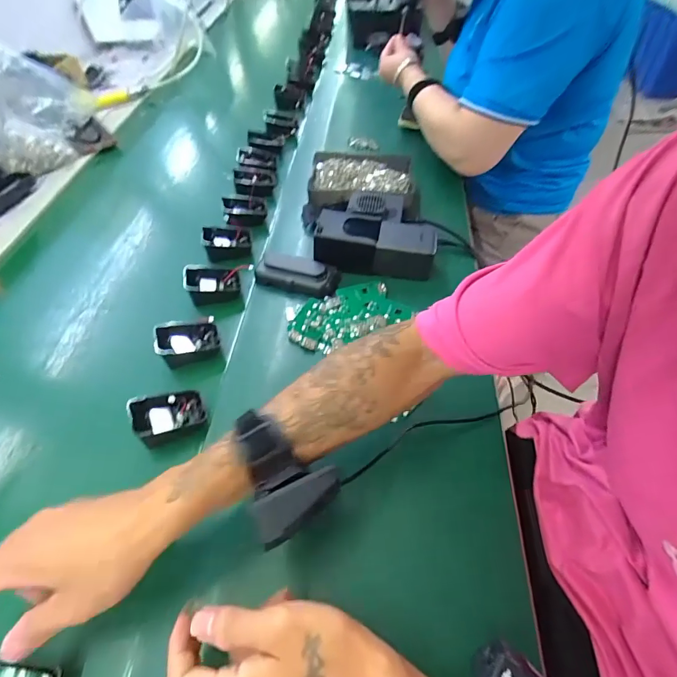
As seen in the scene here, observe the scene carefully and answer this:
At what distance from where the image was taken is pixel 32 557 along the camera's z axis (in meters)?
0.258

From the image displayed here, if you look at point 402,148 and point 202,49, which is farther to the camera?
point 202,49

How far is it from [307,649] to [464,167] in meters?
0.653

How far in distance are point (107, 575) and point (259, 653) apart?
10.8 cm

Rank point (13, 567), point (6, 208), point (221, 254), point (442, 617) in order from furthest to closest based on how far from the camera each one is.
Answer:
1. point (6, 208)
2. point (221, 254)
3. point (442, 617)
4. point (13, 567)

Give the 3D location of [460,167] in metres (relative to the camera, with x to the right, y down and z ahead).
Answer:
(0.195, -0.272, 0.660)

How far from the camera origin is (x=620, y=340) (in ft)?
0.880

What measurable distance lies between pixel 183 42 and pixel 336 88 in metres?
0.485

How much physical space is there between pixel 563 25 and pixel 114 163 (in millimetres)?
823

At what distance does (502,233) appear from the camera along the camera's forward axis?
79.1cm

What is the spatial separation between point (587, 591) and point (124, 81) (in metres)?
1.573

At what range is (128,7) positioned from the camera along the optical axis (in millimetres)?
1216

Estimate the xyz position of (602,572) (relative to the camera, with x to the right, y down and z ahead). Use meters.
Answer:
(0.239, 0.212, 0.376)

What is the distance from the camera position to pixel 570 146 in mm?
724

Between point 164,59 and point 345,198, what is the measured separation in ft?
3.235

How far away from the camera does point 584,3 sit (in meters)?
0.526

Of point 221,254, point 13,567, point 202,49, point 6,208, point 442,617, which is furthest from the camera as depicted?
point 202,49

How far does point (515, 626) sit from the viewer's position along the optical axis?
0.353m

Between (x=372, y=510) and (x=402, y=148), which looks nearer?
(x=372, y=510)

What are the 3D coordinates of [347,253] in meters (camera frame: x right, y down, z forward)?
(0.012, -0.111, 0.540)

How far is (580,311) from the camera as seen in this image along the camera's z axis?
270 millimetres

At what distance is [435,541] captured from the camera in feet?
1.286

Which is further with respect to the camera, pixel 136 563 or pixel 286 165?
pixel 286 165
